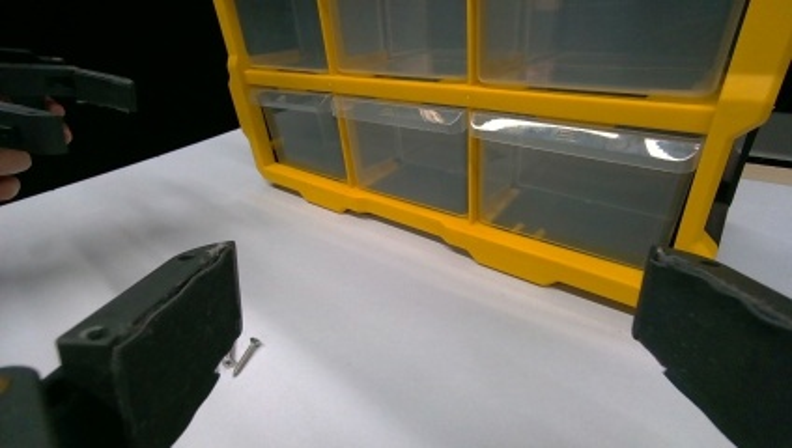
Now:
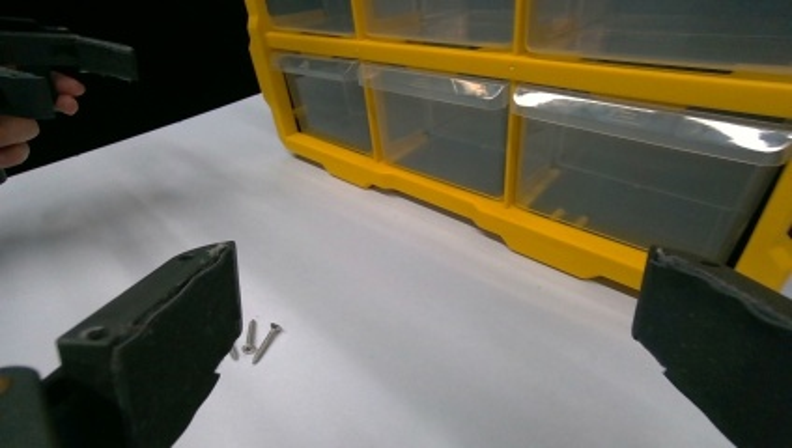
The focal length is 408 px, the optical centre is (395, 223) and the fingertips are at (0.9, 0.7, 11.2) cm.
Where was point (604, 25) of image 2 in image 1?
[548, 60]
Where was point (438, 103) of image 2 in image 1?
[404, 130]
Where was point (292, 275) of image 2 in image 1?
[271, 293]
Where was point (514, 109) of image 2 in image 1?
[472, 132]
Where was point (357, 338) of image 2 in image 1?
[335, 349]
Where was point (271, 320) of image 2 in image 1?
[251, 335]
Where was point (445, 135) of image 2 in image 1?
[414, 162]
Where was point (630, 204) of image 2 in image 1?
[579, 215]
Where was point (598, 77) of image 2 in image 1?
[541, 102]
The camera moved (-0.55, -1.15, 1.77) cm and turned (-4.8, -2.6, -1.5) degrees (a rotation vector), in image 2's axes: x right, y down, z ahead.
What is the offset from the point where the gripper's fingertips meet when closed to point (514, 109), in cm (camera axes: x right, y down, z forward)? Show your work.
Same point in image 1: (472, 132)
Lens distortion: small
With the camera's turn undone = (472, 132) rotated by (4.8, 2.6, 1.5) degrees = (496, 97)
Shift in x = 496 − 514 = -18 px
Pixels from centre = 496 − 395 = 101 px
Depth = (focal length × move right − pixels from centre × move ahead) ÷ shift = (408 × (-0.55) − 101 × 1.77) ÷ (-18) = (-224.4 − 178.77) ÷ (-18) = -403.17 ÷ (-18) = 22.4 cm
Right of the camera = (x − centre x) × depth ÷ focal length = (514 − 395) × 22.4 ÷ 408 = 6.5 cm
Down from the camera = (y − centre y) × depth ÷ focal length = (109 − 223) × 22.4 ÷ 408 = -6.3 cm
Offset = (right, down, depth) − fingertips = (6.5, -6.3, 22.4) − (0.9, 0.7, 11.2) = (5.6, -7.0, 11.2) cm
Is that point where the fingertips would close? no
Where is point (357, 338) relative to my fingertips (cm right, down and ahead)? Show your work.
Same point in image 1: (335, 349)
Lens distortion: small
With the camera's turn undone = (335, 349) rotated by (4.8, 2.6, 1.5) degrees = (352, 311)
Shift in y = 311 − 338 = -27 px
Pixels from centre = 311 − 223 = 88 px
Depth = (focal length × move down − pixels from centre × move ahead) ÷ shift = (408 × (-1.15) − 88 × 1.77) ÷ (-27) = (-469.2 − 155.76) ÷ (-27) = -624.96 ÷ (-27) = 23.1 cm
Right of the camera = (x − centre x) × depth ÷ focal length = (357 − 395) × 23.1 ÷ 408 = -2.2 cm
Down from the camera = (y − centre y) × depth ÷ focal length = (338 − 223) × 23.1 ÷ 408 = 6.5 cm
Offset = (right, down, depth) − fingertips = (-2.2, 6.5, 23.1) − (0.9, 0.7, 11.2) = (-3.1, 5.8, 11.9) cm
Is that point where the fingertips would close? no
